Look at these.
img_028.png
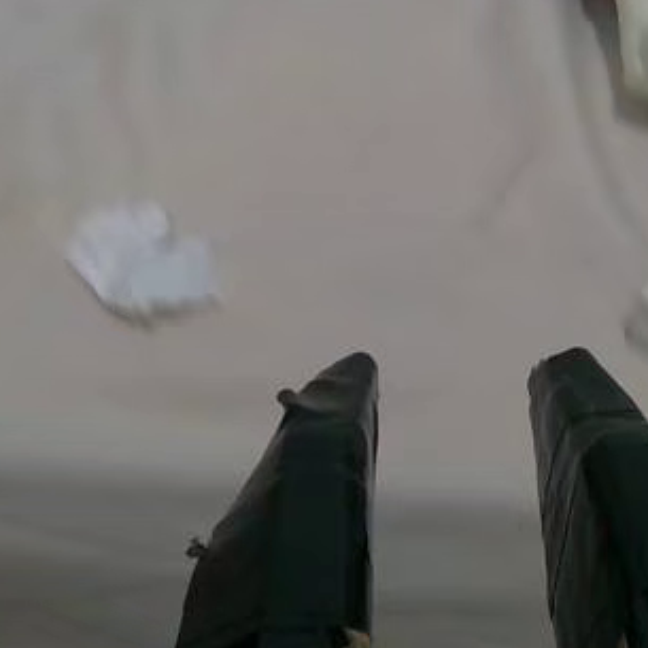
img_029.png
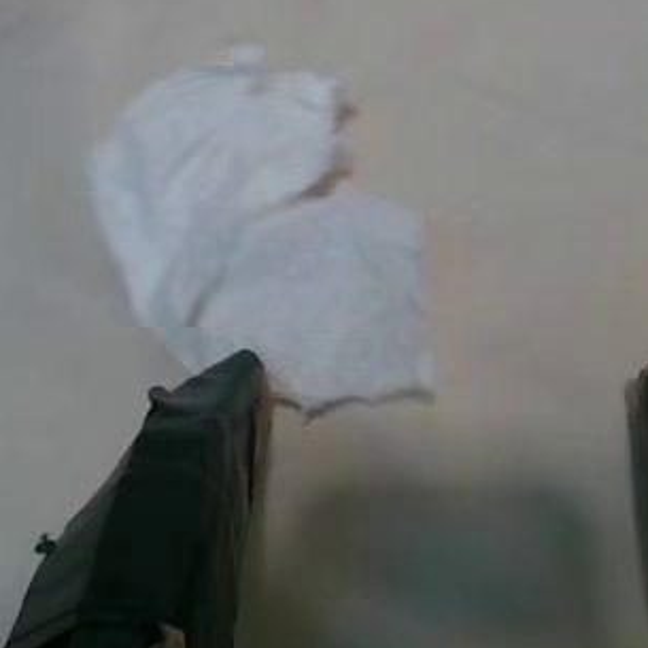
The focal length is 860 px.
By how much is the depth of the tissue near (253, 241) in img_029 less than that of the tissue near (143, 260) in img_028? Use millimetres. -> 230 millimetres
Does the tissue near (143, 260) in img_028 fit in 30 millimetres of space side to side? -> No
